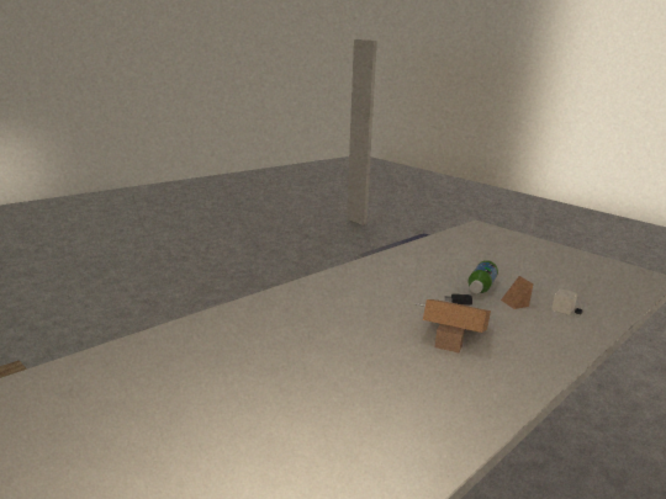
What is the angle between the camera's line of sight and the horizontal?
roughly 20 deg
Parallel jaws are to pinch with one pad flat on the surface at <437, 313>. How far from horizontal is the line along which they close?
roughly 24 deg
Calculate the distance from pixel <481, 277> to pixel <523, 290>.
roughly 10.5 cm
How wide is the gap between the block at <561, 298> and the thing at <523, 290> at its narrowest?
roughly 5.3 cm
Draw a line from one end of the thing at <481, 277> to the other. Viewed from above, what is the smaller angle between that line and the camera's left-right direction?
roughly 63 deg
